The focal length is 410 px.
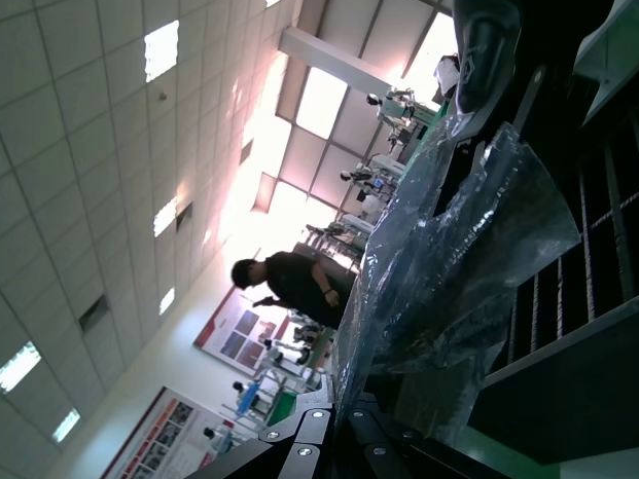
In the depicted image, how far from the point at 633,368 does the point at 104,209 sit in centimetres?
527.5

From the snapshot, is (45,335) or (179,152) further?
(179,152)

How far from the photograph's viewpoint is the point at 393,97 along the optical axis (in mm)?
5303

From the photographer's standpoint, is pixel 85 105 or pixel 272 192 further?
pixel 272 192

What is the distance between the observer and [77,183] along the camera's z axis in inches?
162.52

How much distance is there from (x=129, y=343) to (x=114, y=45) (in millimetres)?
5283

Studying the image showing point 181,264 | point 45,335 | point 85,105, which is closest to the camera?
point 85,105

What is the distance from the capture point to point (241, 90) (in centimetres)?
666.0

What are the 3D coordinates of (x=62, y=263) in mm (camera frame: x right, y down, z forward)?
(-2905, 273, 4505)

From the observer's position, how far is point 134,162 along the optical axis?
4873 millimetres

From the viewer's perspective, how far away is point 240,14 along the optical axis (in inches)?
216.29

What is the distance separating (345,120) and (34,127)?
19.349ft

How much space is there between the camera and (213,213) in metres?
8.045

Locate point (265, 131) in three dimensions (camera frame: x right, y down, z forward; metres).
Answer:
(-1.143, -2.324, 8.637)

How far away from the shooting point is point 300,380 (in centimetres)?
679.4

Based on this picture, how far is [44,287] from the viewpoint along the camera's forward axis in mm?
4419

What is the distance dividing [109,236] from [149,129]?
4.850 ft

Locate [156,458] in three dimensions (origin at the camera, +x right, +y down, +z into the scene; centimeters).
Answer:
(-272.4, 368.4, 669.3)

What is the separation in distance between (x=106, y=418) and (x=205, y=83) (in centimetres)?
600.2

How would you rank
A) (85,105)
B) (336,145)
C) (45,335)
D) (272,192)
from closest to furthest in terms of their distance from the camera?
1. (85,105)
2. (45,335)
3. (336,145)
4. (272,192)

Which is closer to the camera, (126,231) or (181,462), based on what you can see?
(126,231)

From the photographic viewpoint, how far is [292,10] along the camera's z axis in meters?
6.962

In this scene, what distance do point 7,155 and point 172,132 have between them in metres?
2.307
